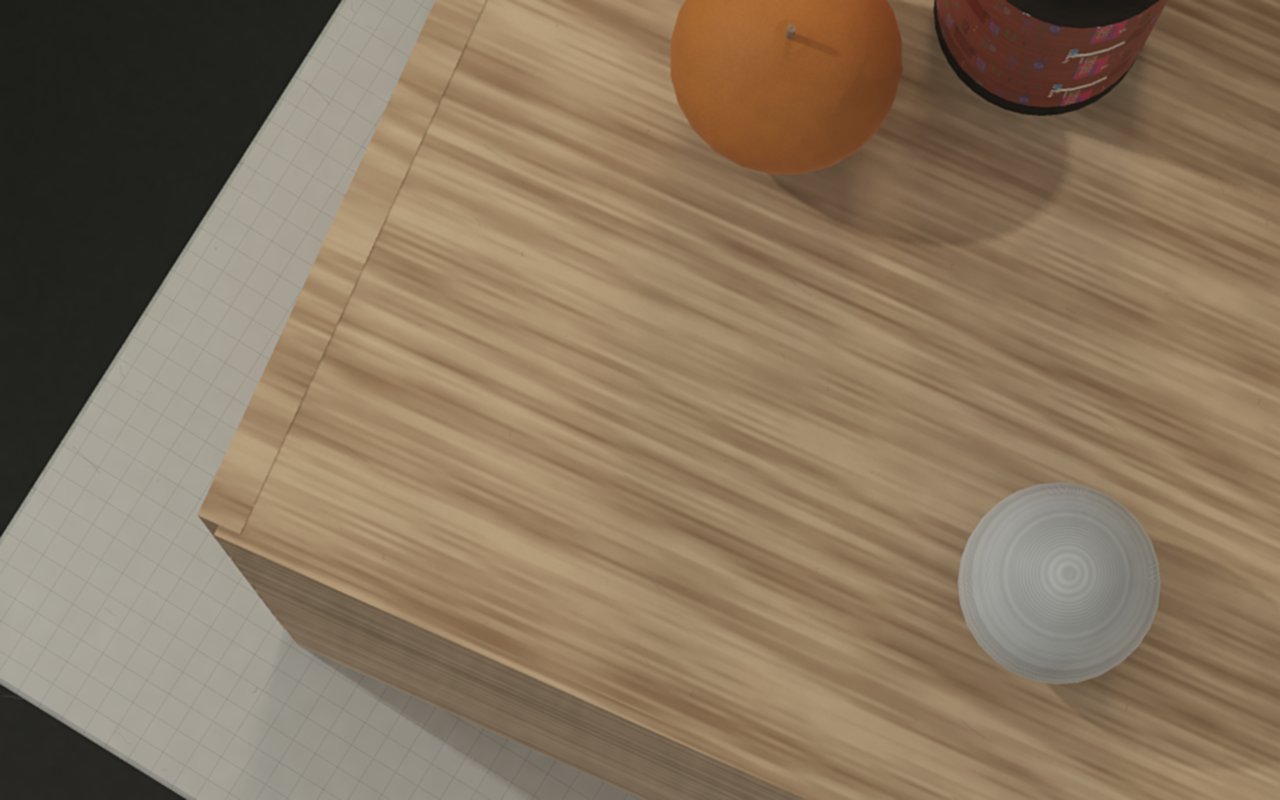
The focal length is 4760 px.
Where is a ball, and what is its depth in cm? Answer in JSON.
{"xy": [1059, 583], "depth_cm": 144.1}
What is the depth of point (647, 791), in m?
1.832
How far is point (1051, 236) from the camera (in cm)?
151.9
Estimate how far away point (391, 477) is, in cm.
150.7
